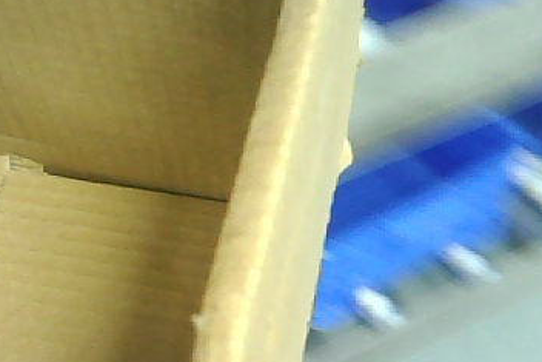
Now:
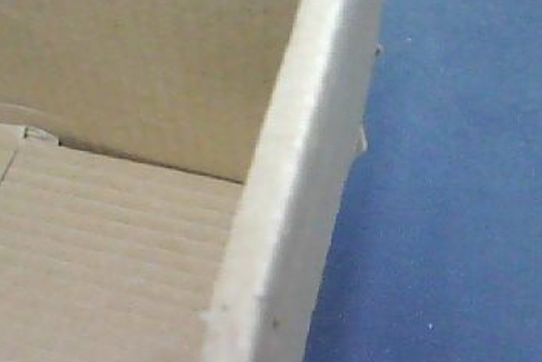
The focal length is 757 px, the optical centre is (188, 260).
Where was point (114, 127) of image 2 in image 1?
[102, 156]
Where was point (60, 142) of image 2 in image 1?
[46, 170]
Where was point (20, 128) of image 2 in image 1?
[5, 158]
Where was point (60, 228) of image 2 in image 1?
[51, 261]
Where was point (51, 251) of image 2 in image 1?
[43, 286]
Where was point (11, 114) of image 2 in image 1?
out of view
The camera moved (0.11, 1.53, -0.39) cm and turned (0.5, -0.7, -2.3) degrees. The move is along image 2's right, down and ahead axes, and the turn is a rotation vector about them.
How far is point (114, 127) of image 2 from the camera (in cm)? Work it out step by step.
In image 1: (102, 156)
Lens distortion: small
Without the rotation = (102, 156) rotated by (-0.5, 0.7, 2.3) degrees = (116, 160)
Shift in y = 160 - 127 = 33 px
Pixels from centre = 160 - 260 = -100 px
Depth = (focal length * move down - pixels from centre * move ahead) / shift = (757 * 1.53 - (-100) * (-0.39)) / 33 = (1158.21 - 39) / 33 = 1119.21 / 33 = 33.9 cm
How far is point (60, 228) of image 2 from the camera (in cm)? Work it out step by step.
In image 1: (51, 261)
Lens distortion: small
Without the rotation = (51, 261) rotated by (-0.5, 0.7, 2.3) degrees = (60, 262)
Shift in y = 262 - 228 = 34 px
Pixels from centre = 262 - 260 = 2 px
Depth = (focal length * move down - pixels from centre * move ahead) / shift = (757 * 1.53 - 2 * (-0.39)) / 34 = (1158.21 - (-0.78)) / 34 = 1158.99 / 34 = 34.1 cm
